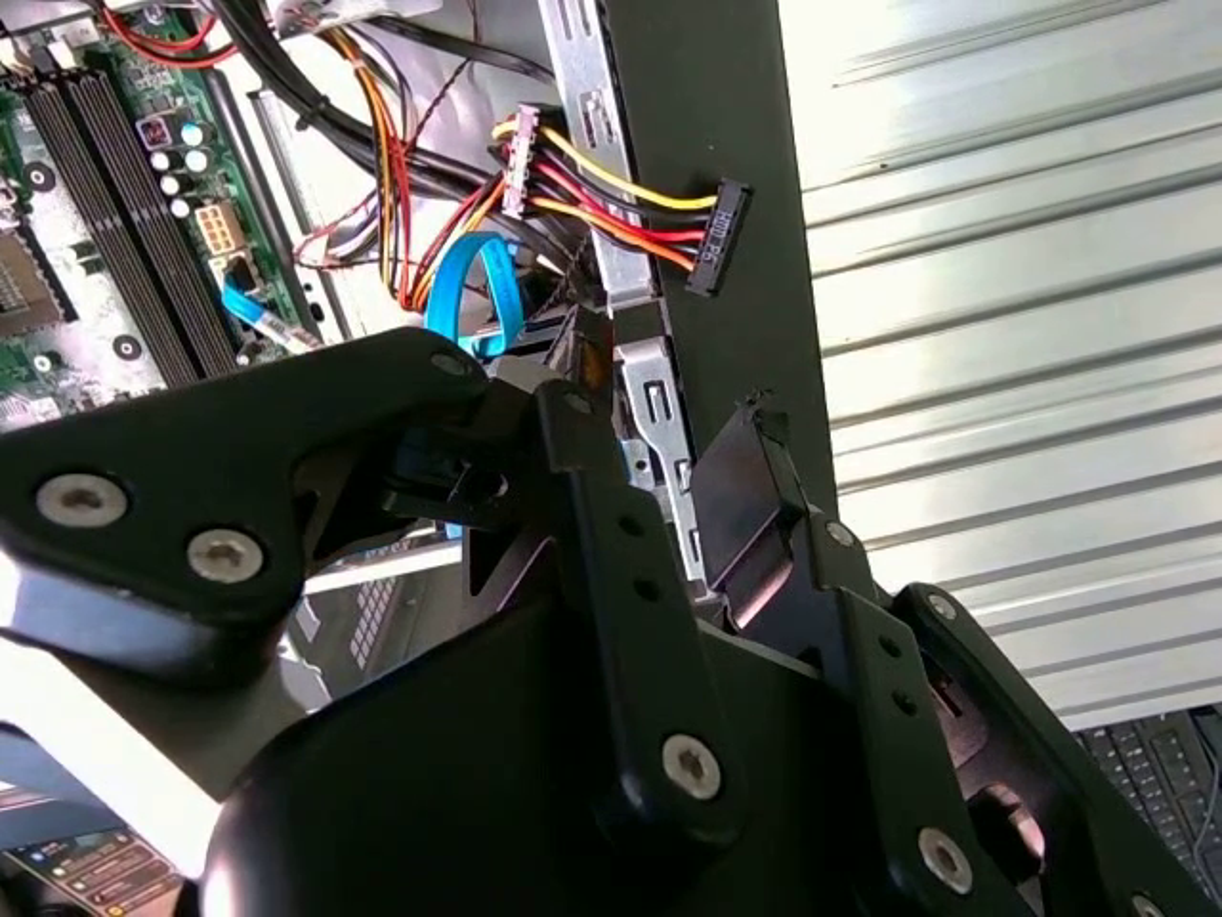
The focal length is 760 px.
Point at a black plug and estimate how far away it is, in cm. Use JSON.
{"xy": [711, 230], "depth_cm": 16.1}
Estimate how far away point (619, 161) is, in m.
0.17
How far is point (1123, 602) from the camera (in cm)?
44.0
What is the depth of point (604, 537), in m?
0.09
